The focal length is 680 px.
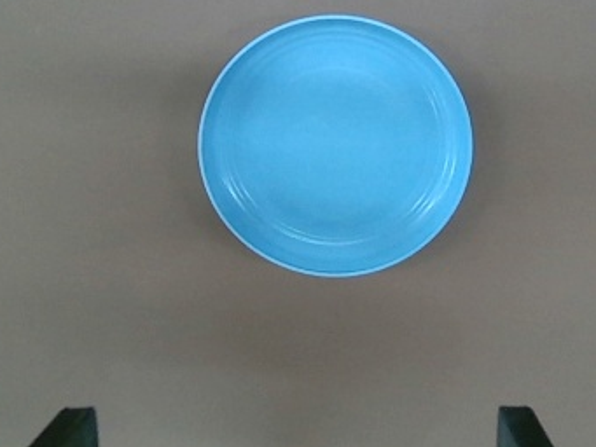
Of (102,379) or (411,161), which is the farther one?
(102,379)

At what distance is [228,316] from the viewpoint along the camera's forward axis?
22.48 inches

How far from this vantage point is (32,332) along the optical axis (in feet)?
1.920

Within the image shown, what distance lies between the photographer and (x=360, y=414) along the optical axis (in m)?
0.604

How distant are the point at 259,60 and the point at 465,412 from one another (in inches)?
13.90

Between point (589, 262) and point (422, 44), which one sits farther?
point (589, 262)

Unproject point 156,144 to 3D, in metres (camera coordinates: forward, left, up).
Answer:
(0.515, 0.106, 0.061)

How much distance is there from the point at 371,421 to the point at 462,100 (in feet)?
0.984

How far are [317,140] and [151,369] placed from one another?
0.814 ft

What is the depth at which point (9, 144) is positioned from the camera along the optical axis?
52.1 cm

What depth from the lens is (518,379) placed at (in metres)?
0.583

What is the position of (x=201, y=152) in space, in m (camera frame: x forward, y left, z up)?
(0.488, 0.068, 0.051)

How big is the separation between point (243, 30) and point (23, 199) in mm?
219

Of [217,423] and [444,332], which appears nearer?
[444,332]

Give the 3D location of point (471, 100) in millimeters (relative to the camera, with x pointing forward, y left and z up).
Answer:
(490, -129, 92)

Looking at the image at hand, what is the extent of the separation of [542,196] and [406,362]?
0.594 ft

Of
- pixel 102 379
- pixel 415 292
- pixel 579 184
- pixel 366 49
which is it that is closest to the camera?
pixel 366 49

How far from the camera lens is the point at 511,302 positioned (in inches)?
21.81

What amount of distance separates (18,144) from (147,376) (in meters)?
0.221

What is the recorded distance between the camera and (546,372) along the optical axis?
1.898ft

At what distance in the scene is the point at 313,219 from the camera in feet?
1.719

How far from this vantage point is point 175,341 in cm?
58.2

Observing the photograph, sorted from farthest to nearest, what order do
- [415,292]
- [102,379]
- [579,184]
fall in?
[102,379] > [415,292] > [579,184]
